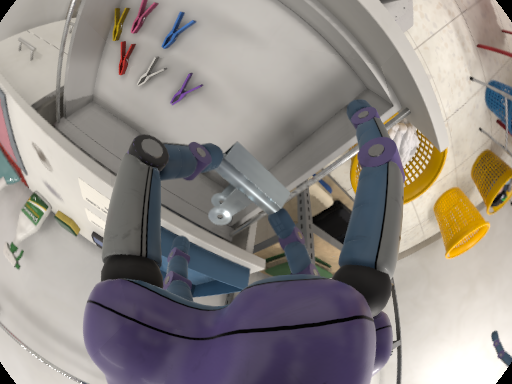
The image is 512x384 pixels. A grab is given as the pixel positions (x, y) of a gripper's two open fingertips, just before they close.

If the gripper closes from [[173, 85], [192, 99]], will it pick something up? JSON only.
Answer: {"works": true}

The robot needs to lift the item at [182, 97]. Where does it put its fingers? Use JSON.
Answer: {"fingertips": [[177, 83], [191, 99]]}

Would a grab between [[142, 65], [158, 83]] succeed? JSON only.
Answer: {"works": true}

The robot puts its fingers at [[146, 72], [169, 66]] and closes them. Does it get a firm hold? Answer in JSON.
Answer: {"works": false, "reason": "finger_hits_object"}

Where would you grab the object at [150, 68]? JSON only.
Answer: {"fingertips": [[145, 66], [156, 81]]}

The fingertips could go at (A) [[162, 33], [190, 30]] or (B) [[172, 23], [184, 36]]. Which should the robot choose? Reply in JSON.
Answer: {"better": "B", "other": "slips"}

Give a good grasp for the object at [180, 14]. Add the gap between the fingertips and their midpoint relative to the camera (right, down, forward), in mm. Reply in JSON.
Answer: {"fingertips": [[170, 23], [184, 39]], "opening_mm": 47, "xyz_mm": [-139, -283, 217]}

